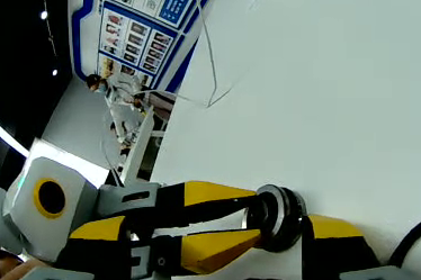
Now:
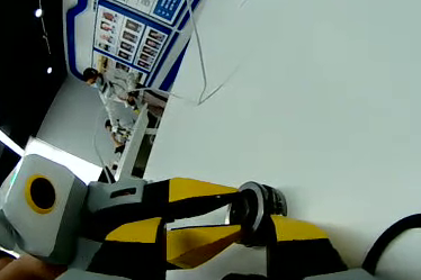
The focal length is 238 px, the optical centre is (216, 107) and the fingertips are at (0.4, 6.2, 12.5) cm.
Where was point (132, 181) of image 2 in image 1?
[144, 185]
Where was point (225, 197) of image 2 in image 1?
[243, 200]
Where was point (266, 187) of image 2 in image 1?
[285, 190]
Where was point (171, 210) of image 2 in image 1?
[186, 214]
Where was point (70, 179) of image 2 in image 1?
[80, 183]
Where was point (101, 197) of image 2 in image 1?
[113, 201]
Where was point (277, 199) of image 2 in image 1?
[296, 202]
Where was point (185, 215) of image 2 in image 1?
[200, 219]
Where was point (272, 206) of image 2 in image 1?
[292, 209]
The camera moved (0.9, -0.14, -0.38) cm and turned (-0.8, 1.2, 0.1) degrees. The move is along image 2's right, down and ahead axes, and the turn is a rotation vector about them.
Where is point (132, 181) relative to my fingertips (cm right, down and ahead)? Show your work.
Same point in image 1: (144, 185)
Lens distortion: too large to triangulate
Estimated depth ≈ 17.3 cm
Right of the camera ≈ -6.6 cm
Down from the camera ≈ 5.9 cm
Offset = (right, down, depth) - fingertips = (-6.6, 5.9, 17.3) - (0.4, 6.2, 12.5) = (-7.0, -0.3, 4.8) cm
Between the fingers? no
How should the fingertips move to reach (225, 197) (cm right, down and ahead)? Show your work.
Same point in image 1: (243, 200)
Lens distortion: too large to triangulate
Estimated depth ≈ 14.7 cm
Right of the camera ≈ 0.6 cm
Down from the camera ≈ 5.9 cm
Offset = (right, down, depth) - fingertips = (0.6, 5.9, 14.7) - (0.4, 6.2, 12.5) = (0.2, -0.3, 2.2) cm
Between the fingers? no
